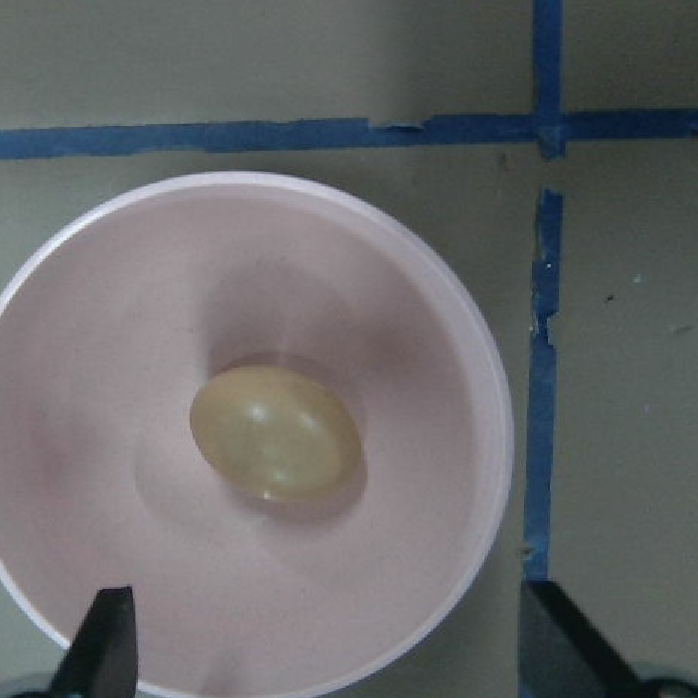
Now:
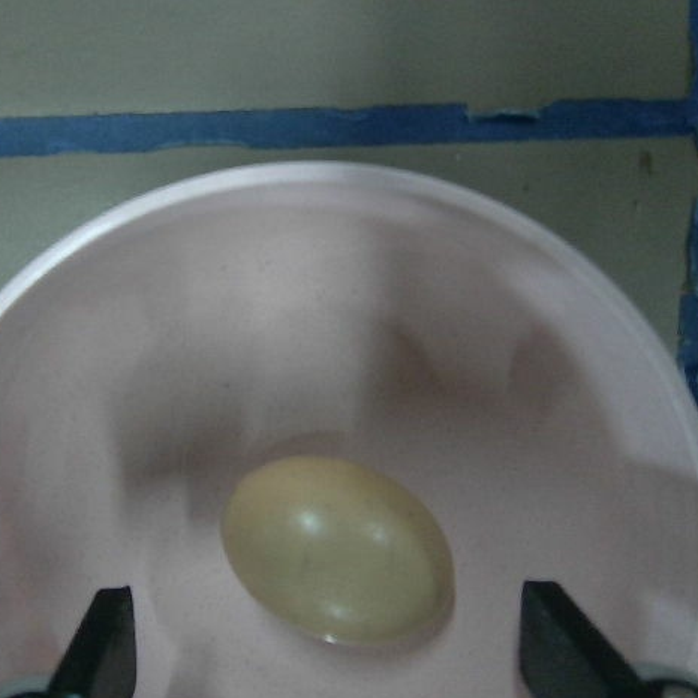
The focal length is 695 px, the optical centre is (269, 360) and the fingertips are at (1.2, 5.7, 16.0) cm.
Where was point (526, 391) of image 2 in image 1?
[405, 330]
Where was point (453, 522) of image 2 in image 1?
[361, 415]
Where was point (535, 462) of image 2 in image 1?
[414, 379]
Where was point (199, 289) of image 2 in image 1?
[169, 257]
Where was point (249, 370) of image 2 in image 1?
[207, 317]
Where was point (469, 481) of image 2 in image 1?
[372, 391]
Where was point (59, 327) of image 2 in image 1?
[67, 286]
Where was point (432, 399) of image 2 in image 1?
[343, 333]
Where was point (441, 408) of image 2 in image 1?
[349, 339]
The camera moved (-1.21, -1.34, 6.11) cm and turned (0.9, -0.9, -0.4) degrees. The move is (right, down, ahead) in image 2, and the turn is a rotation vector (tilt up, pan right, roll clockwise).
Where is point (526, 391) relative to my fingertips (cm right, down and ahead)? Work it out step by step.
Same point in image 1: (405, 330)
Lens distortion: small
With the camera's turn undone = (405, 330) rotated by (-0.9, 0.9, 0.4) degrees = (416, 342)
Shift in x = 416 - 526 = -110 px
Pixels from centre = 416 - 269 = 147 px
Depth = (focal length × move right - pixels from centre × move ahead) / shift = (695 × (-1.21) - 147 × 6.11) / (-110) = (-840.95 - 898.17) / (-110) = -1739.12 / (-110) = 15.8 cm
Right of the camera = (x - centre x) × depth / focal length = (526 - 269) × 15.8 / 695 = 5.8 cm
Down from the camera = (y - centre y) × depth / focal length = (391 - 360) × 15.8 / 695 = 0.7 cm
From the fingertips = (right, down, depth) - fingertips = (5.8, 0.7, 15.8) - (1.2, 5.7, 16.0) = (4.6, -5.0, -0.2) cm
Between the fingers? no
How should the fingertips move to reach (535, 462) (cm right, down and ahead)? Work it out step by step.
Same point in image 1: (414, 379)
Lens distortion: small
With the camera's turn undone = (414, 379) rotated by (-0.9, 0.9, 0.4) degrees = (425, 391)
Shift in x = 425 - 535 = -110 px
Pixels from centre = 425 - 269 = 156 px
Depth = (focal length × move right - pixels from centre × move ahead) / shift = (695 × (-1.21) - 156 × 6.11) / (-110) = (-840.95 - 953.16) / (-110) = -1794.11 / (-110) = 16.3 cm
Right of the camera = (x - centre x) × depth / focal length = (535 - 269) × 16.3 / 695 = 6.2 cm
Down from the camera = (y - centre y) × depth / focal length = (462 - 360) × 16.3 / 695 = 2.4 cm
From the fingertips = (right, down, depth) - fingertips = (6.2, 2.4, 16.3) - (1.2, 5.7, 16.0) = (5.0, -3.3, 0.3) cm
Between the fingers? no
